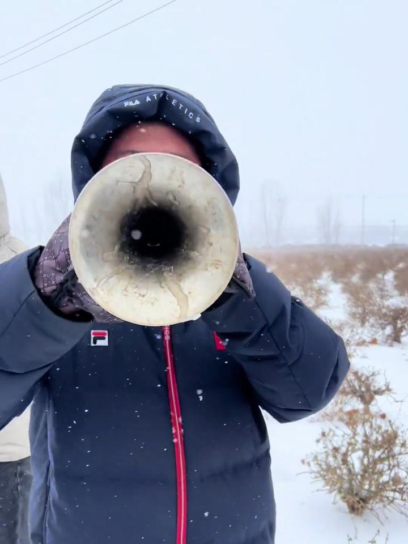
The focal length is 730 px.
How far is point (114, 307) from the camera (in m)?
1.052
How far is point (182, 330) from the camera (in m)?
1.297
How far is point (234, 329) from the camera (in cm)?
119.6
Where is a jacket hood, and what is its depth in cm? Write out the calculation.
Position in the image: (152, 108)
Edge pixels: (84, 124), (223, 137)
Size in pixels = sqrt((223 - 84)^2 + (137 - 124)^2) = 140 px
True size: about 25.0 cm
Distance = focal length * true size / size in pixels = 730 * 25.0 / 140 = 130.4 cm
